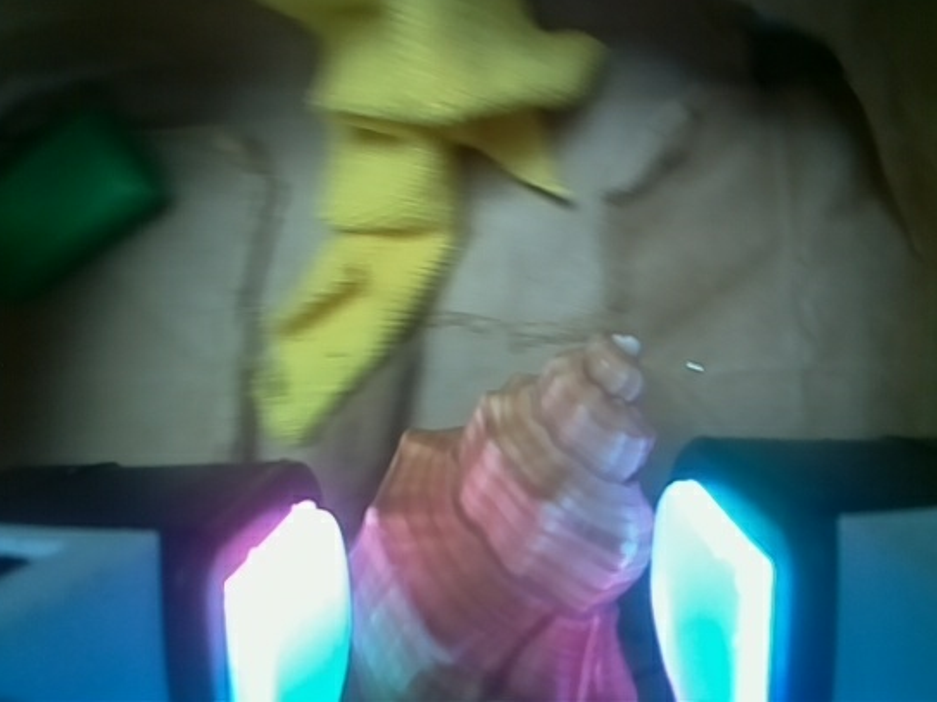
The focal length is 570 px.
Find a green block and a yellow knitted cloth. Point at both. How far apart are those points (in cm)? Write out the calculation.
Green block: pixel (83, 185), depth ≈ 15.5 cm
Yellow knitted cloth: pixel (437, 62), depth ≈ 12.0 cm
Difference in the image plane ≈ 10.4 cm
Depth difference = 15.5 − 12.0 = 3.5 cm
Straight-line distance = √(difference in the image plane² + depth difference²) = √(10.4² + 3.5²) = 11.0 cm
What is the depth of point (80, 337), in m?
0.168
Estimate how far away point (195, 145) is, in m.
0.169
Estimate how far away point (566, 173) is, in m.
0.159
